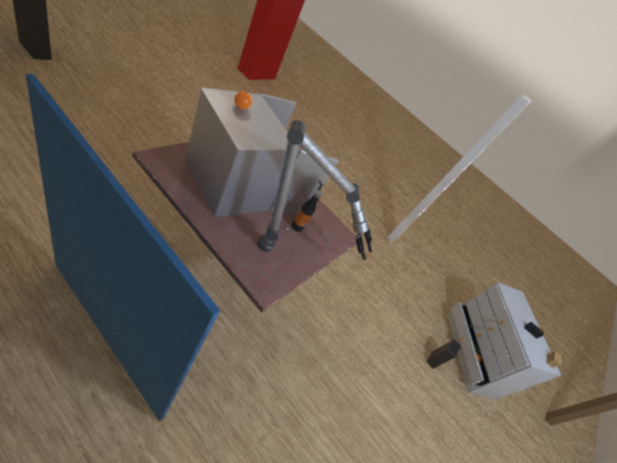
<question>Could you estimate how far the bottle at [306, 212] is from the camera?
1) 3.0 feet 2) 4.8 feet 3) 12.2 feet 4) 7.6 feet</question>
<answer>2) 4.8 feet</answer>
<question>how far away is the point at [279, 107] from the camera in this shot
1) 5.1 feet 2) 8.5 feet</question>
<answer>1) 5.1 feet</answer>
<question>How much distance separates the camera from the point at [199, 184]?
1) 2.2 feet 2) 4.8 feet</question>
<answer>2) 4.8 feet</answer>
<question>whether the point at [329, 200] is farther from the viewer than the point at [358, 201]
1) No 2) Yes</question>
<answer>2) Yes</answer>
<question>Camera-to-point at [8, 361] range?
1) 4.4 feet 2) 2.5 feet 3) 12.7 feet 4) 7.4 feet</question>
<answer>1) 4.4 feet</answer>
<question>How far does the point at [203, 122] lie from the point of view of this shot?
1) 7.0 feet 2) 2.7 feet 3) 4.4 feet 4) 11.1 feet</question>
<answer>3) 4.4 feet</answer>
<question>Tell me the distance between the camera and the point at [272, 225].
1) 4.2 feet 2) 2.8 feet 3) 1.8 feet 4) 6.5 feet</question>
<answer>1) 4.2 feet</answer>
